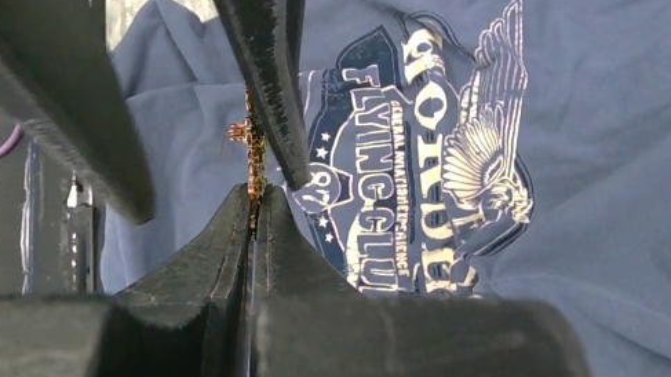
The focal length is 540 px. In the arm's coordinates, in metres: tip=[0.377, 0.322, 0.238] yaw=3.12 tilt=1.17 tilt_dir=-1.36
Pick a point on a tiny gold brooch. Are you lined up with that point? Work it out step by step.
Tiny gold brooch: pixel (254, 164)
Going straight down, the gripper lands at: (437, 231)
Error right in the picture ≈ 0.009 m (measured parallel to the ground, though from here the point appears left of the landing spot)
Error up in the picture ≈ 0.005 m
Picture right, in the arm's axes = (cos(yaw), sin(yaw)) = (cos(3.12), sin(3.12)) = (-1.000, 0.022)
Picture up, in the arm's axes = (-sin(yaw), cos(yaw)) = (-0.022, -1.000)
Move = error right * picture right + error up * picture up = 0.009 * (-1.000, 0.022) + 0.005 * (-0.022, -1.000) = (-0.009, -0.005) m
Target = tip + move = (0.377, 0.322) + (-0.009, -0.005) = (0.368, 0.317) m
Length of the move = sqrt((-0.009)^2 + (-0.005)^2) = 0.010 m
Lined up (within 0.02 m)? 0.010 < 0.02, so yes
